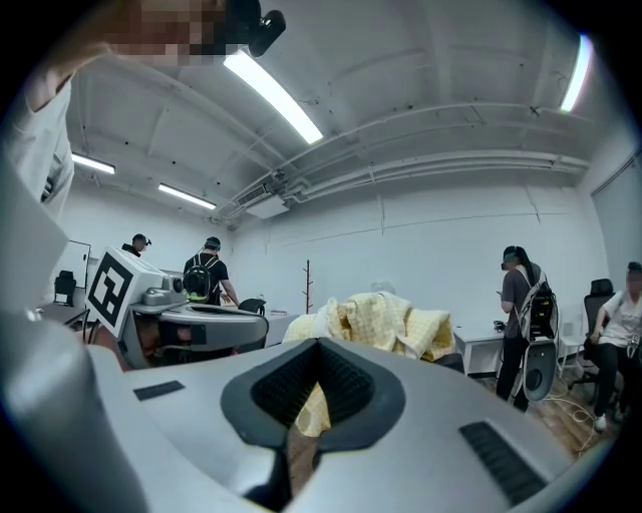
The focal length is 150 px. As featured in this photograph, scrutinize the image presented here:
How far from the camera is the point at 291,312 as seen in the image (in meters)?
2.542

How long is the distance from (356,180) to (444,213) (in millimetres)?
1252

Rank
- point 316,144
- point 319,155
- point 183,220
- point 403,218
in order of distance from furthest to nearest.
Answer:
point 183,220, point 319,155, point 403,218, point 316,144

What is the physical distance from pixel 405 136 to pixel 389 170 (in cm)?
54.5

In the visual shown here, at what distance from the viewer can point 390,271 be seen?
6.165ft

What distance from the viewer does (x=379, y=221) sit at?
6.742 feet

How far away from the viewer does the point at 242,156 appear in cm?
205.5

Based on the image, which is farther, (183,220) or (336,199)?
(183,220)

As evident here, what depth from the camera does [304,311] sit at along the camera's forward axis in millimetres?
2417

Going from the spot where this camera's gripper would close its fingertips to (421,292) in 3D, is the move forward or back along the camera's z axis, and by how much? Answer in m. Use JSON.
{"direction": "forward", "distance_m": 1.537}

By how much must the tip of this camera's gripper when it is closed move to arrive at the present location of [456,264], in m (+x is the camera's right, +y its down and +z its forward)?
(1.626, -0.018, 1.361)

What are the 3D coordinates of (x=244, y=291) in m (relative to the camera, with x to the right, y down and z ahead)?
(-1.847, 0.716, 3.351)

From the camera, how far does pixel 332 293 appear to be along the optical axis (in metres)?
2.241

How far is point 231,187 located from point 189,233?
1.617 metres

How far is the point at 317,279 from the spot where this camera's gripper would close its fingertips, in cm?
231.4

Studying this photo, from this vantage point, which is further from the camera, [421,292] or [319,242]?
[319,242]

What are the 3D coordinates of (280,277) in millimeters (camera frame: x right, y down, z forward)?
(-789, 305, 2819)

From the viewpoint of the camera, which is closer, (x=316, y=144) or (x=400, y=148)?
(x=316, y=144)

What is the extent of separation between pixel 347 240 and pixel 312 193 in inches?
35.51

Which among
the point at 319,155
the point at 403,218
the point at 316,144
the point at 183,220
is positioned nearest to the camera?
the point at 316,144

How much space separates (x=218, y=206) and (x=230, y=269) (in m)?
1.727

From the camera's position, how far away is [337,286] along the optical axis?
222.0cm

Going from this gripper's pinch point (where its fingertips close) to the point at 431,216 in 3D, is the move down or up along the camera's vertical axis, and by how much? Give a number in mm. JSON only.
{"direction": "up", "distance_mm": 635}

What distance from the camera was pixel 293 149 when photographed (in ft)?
6.812

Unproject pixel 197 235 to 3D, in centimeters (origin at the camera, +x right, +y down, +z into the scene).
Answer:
(-313.2, -63.3, 316.0)

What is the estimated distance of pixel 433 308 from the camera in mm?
1537

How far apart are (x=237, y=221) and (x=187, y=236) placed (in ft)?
4.469
